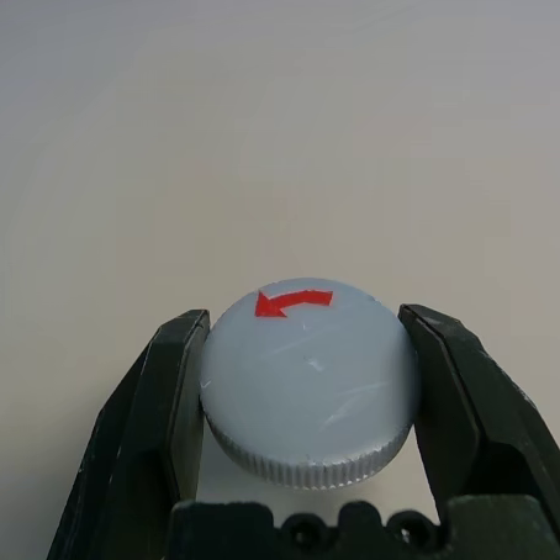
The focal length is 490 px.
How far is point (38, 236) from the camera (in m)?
0.226
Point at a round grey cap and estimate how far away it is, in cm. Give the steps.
Location: (311, 389)
Endpoints: (202, 373), (417, 393)
Size in the image = √((417 − 202)² + (393 − 373)²) = 216 px
True size ≈ 4.6 cm
Distance = focal length × true size ÷ size in the image = 490 × 4.6 ÷ 216 = 10.4 cm
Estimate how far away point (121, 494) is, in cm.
7.0
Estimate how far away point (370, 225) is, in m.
0.216
